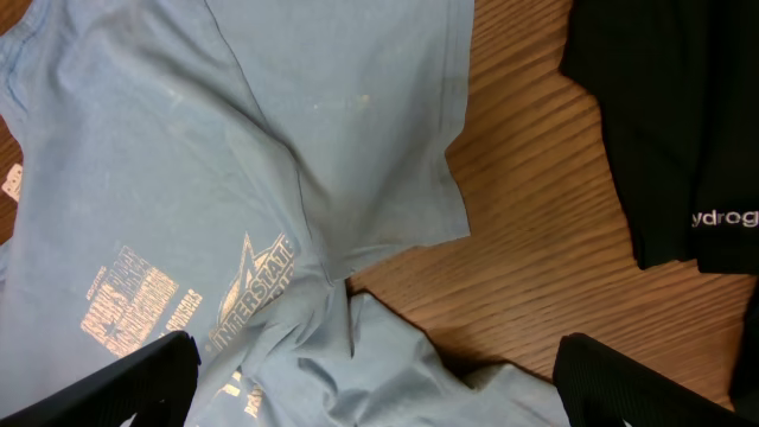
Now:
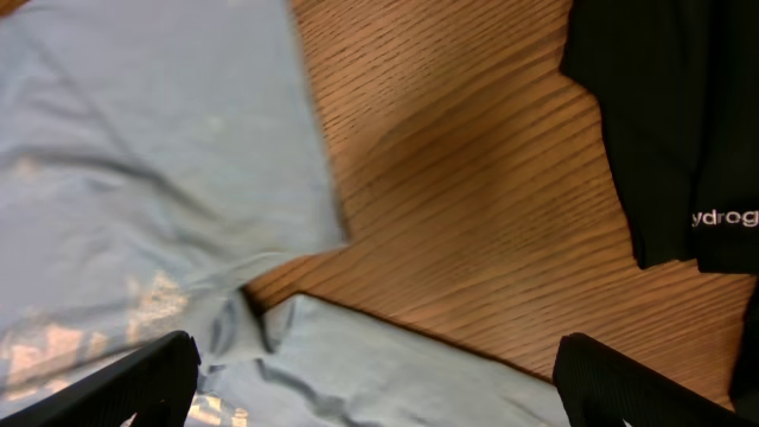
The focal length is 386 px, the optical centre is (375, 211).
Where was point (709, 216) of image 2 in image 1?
[709, 216]
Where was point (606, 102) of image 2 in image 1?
[606, 103]
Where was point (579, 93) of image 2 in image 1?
[579, 93]
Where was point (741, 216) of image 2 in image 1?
[741, 216]
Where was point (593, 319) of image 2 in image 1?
[593, 319]
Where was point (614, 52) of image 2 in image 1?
[614, 53]
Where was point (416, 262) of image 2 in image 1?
[417, 262]
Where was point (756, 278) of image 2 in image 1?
[755, 278]
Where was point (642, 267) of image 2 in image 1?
[642, 267]
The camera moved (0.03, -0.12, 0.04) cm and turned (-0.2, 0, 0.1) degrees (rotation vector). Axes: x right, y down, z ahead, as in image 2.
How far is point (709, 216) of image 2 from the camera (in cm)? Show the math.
Match in image 1: (709, 216)
Lens distortion: small
Corrected for the turn = (709, 216) rotated by (0.2, 0, -0.1) degrees = (709, 214)
Parallax in y = 214 − 216 = -2 px, too small to triangulate
Depth by eye ≈ 22.8 cm
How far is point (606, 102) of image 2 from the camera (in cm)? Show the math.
Match in image 1: (606, 103)
Lens distortion: small
Corrected for the turn = (606, 103) rotated by (0.2, 0, -0.1) degrees = (606, 101)
Parallax in y = 101 − 102 = -1 px, too small to triangulate
Depth by eye ≈ 22.2 cm
